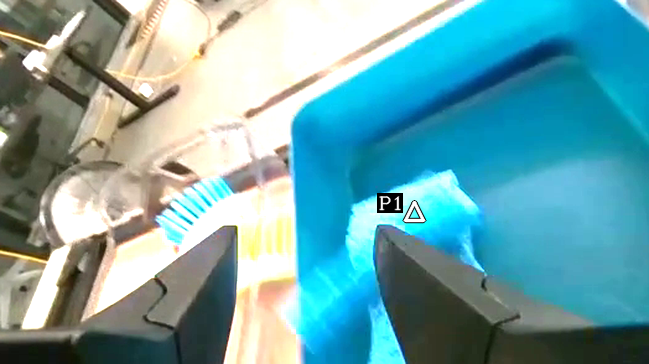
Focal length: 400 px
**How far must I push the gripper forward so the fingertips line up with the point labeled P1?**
Roughly 0.104 m.

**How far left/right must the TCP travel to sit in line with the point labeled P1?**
Something like 0.066 m right.

